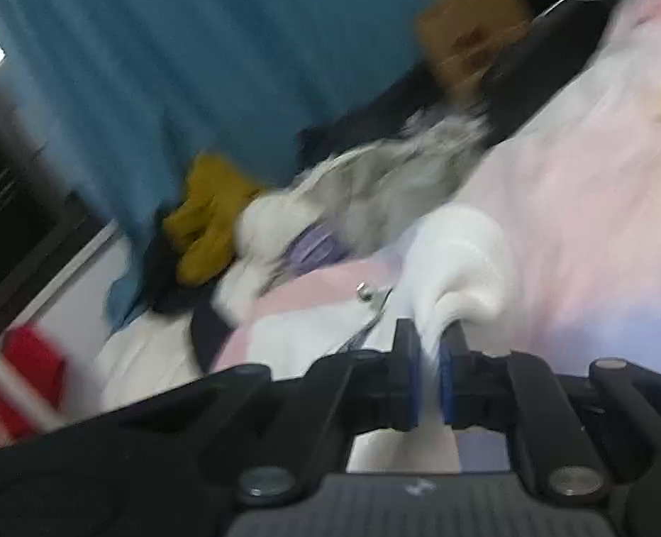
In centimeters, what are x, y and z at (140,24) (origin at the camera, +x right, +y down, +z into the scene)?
(-58.6, -68.7, 137.1)

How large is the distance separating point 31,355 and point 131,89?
808 millimetres

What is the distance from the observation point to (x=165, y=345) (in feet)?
3.591

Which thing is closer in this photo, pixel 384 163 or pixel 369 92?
pixel 384 163

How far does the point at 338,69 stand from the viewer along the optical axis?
1.591 meters

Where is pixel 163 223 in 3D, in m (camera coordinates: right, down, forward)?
(-0.431, -0.107, 1.309)

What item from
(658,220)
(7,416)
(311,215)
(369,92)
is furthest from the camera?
(369,92)

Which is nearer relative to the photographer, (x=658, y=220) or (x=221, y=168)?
(x=658, y=220)

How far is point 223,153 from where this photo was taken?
1517 mm

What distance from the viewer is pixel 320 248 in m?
0.989

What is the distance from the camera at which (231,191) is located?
1.143m

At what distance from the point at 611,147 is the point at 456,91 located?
120.9 centimetres

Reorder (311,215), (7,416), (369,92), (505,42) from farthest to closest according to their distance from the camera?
(369,92) > (505,42) > (7,416) > (311,215)

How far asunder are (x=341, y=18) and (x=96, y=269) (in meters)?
1.091

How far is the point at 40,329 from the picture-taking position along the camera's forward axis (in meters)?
1.437

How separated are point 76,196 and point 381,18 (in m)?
1.169

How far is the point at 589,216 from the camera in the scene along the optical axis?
13.96 inches

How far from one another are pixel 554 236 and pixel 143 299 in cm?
104.3

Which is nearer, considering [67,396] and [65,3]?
[65,3]

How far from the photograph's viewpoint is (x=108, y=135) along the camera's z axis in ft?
4.401

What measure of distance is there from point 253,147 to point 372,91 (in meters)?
0.433

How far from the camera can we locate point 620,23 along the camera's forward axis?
65.9cm

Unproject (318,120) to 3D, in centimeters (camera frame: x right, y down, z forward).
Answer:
(-4.3, -45.9, 160.8)
